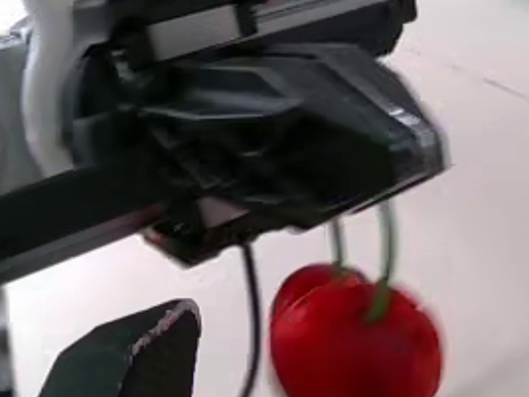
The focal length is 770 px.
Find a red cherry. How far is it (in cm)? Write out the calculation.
Location: (358, 376)
Endpoints: (273, 361), (441, 361)
Apparent size = 441 - 273 = 168 px
True size: about 3.3 cm
Depth = focal length * true size / apparent size = 770 * 3.3 / 168 = 15.1 cm
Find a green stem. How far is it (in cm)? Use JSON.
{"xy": [379, 307], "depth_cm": 14.8}
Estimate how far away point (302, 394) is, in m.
0.148
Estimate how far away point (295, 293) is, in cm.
15.2
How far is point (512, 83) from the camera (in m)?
0.537
